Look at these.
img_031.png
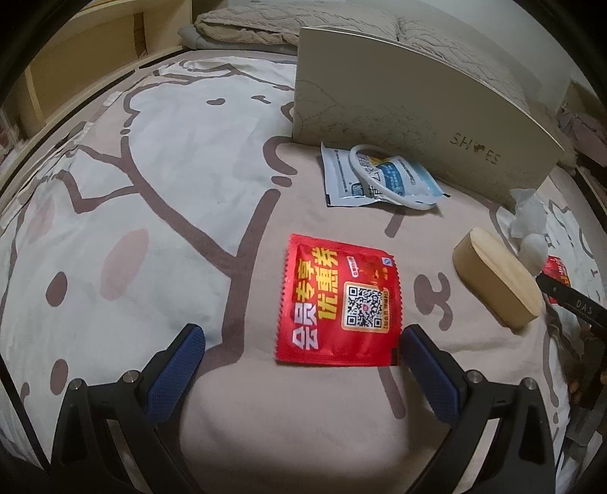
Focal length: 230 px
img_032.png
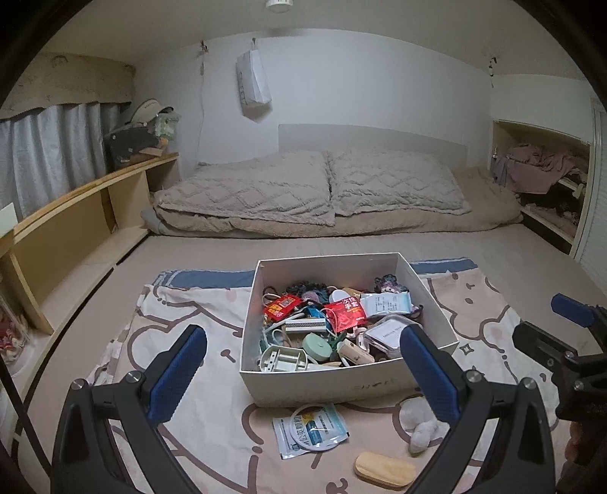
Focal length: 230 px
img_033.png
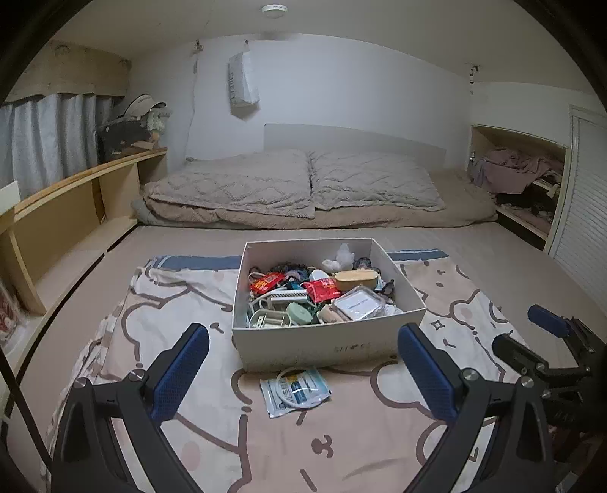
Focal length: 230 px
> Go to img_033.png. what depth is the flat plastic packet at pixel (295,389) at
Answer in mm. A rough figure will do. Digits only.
314
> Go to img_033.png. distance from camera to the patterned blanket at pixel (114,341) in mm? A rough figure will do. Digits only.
320
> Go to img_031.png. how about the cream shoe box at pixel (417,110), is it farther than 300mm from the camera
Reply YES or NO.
NO.
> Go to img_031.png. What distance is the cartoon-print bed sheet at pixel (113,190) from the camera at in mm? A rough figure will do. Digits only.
137
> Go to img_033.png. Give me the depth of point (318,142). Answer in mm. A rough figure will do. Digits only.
1138
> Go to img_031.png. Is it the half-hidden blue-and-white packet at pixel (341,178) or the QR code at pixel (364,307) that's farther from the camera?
half-hidden blue-and-white packet
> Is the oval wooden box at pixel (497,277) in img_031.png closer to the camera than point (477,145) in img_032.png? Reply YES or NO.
YES.
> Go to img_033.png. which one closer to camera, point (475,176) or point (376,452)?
point (376,452)
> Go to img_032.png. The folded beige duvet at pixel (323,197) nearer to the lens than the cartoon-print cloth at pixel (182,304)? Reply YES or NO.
NO.
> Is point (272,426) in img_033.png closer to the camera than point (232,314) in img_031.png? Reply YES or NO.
NO.
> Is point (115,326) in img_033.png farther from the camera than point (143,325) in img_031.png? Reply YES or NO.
YES.
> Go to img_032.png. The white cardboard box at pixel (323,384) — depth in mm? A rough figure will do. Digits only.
272
